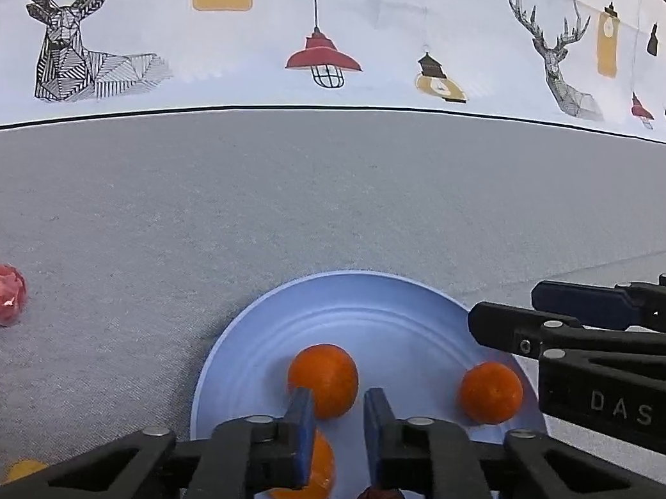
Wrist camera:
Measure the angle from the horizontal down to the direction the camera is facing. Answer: 49 degrees
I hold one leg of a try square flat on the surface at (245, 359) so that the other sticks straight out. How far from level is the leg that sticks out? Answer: 50 degrees
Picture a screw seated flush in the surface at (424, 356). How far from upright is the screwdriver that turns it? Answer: 4 degrees
